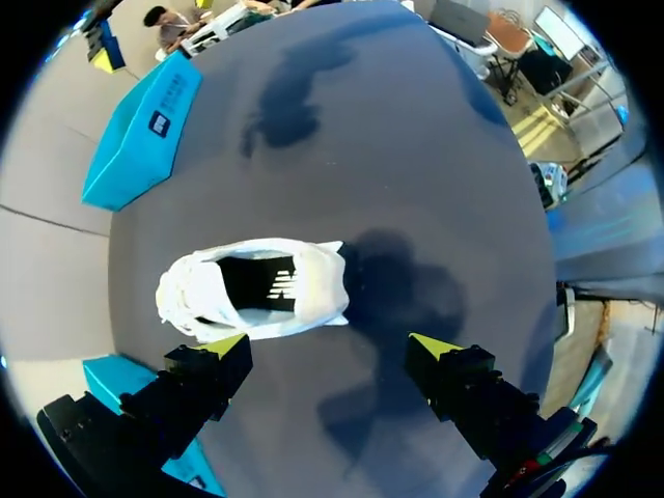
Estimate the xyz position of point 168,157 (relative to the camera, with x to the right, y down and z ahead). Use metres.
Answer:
(-0.337, -0.202, 0.333)

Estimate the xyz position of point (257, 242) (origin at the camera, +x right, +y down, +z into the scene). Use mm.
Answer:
(-65, -10, 189)

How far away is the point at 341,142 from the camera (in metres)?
0.276

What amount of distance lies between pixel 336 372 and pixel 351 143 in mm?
298

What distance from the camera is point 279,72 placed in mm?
329

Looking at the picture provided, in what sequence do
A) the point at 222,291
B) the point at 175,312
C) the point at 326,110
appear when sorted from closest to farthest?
the point at 222,291 < the point at 175,312 < the point at 326,110

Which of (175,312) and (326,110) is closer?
(175,312)

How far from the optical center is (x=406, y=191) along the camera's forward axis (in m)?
0.251

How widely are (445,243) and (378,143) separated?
15.8 cm

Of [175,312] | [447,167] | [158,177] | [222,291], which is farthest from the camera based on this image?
[158,177]

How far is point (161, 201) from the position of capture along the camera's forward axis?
0.341m

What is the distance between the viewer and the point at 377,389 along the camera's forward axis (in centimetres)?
22.5

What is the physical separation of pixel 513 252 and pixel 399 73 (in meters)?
0.346

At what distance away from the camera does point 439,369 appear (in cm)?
6.9

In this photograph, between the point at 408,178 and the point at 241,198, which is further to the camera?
the point at 241,198

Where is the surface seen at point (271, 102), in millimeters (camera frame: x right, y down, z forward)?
(-106, -273, 316)

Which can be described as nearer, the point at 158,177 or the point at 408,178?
the point at 408,178

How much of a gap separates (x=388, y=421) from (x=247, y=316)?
220mm

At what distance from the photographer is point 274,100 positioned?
31.5 centimetres

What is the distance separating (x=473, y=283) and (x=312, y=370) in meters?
0.223

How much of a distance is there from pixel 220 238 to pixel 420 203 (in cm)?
27.7

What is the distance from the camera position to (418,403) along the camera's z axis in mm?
212

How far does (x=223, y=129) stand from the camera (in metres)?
0.330
